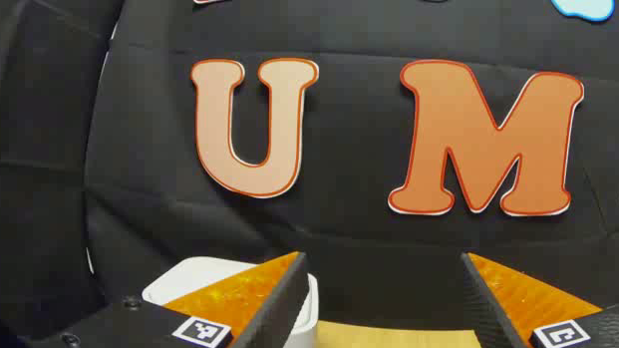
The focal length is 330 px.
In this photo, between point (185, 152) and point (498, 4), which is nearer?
point (498, 4)

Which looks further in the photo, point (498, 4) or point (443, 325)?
point (443, 325)

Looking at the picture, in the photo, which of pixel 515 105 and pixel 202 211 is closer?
pixel 515 105

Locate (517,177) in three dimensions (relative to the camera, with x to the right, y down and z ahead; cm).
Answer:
(39.5, 2.7, 52.3)

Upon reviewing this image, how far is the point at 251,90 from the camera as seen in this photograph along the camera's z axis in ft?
2.198

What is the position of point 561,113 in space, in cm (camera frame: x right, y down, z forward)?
(49.3, -11.4, 47.5)

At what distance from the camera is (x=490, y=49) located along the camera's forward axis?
501 millimetres

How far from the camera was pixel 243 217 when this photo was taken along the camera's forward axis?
28.47 inches

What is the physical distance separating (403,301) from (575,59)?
2.361 ft

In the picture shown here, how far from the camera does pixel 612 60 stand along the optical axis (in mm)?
416

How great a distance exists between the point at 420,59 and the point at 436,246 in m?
0.432

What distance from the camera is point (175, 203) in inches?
29.59

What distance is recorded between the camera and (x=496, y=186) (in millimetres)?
540

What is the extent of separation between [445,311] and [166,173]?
2.450 ft

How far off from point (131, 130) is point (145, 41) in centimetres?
26.8

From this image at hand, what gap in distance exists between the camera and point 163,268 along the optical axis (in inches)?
31.08

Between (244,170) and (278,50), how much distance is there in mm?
303

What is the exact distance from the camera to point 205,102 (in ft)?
2.298

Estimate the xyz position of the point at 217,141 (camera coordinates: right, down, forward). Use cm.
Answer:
(-21.1, -7.6, 70.7)

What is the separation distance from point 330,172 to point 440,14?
0.427 m

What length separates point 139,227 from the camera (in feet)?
2.493
